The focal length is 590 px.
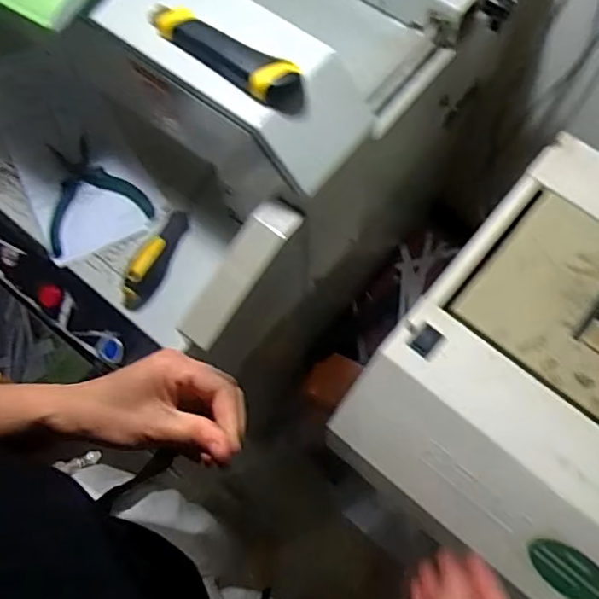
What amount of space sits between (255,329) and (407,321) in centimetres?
16.0

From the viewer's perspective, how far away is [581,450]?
54.1 centimetres

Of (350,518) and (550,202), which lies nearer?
(550,202)

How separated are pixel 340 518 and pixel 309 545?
0.096m

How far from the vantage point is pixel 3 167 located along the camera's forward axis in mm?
694

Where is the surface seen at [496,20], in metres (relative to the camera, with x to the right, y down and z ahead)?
(0.243, -0.345, 0.725)

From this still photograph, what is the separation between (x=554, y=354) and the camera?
573 mm

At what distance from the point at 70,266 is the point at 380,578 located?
1.028 meters

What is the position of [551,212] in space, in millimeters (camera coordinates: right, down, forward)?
(272, -94, 634)

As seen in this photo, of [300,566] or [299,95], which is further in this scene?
[300,566]

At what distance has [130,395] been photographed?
1.270 feet

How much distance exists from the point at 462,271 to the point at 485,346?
8.2 cm

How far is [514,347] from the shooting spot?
0.576 metres

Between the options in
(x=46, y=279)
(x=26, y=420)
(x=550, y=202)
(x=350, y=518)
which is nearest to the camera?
(x=26, y=420)

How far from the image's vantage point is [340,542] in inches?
52.45

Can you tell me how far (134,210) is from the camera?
662 millimetres

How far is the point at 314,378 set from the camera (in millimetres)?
1174

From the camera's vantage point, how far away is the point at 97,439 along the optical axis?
0.387m

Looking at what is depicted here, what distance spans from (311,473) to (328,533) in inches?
5.49

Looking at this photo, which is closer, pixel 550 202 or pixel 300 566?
pixel 550 202

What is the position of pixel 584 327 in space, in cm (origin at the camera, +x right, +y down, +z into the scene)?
(28.0, 2.7, 57.8)

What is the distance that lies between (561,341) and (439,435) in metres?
0.153

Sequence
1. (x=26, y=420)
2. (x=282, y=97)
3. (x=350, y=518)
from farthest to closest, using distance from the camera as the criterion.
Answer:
1. (x=350, y=518)
2. (x=282, y=97)
3. (x=26, y=420)
